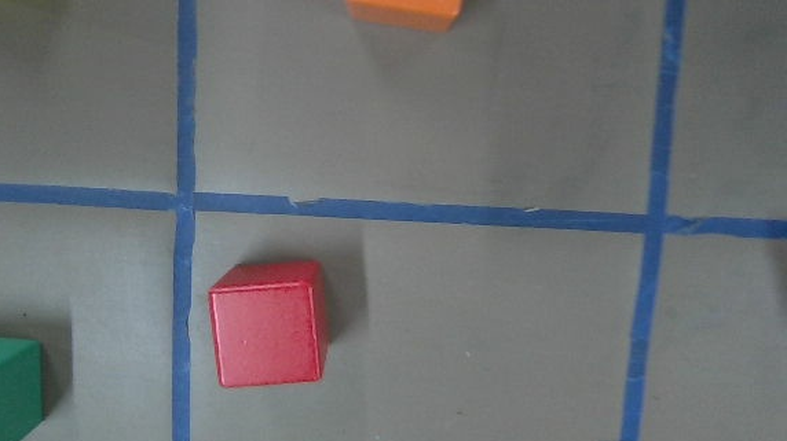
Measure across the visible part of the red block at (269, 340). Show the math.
Actual size ≈ 6.2 cm
Edges: (264, 263), (273, 384)
Size in pixels = √((273 - 264)² + (384 - 263)²) = 121 px
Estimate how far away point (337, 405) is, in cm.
35.1
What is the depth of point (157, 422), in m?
0.356
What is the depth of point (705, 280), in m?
0.332
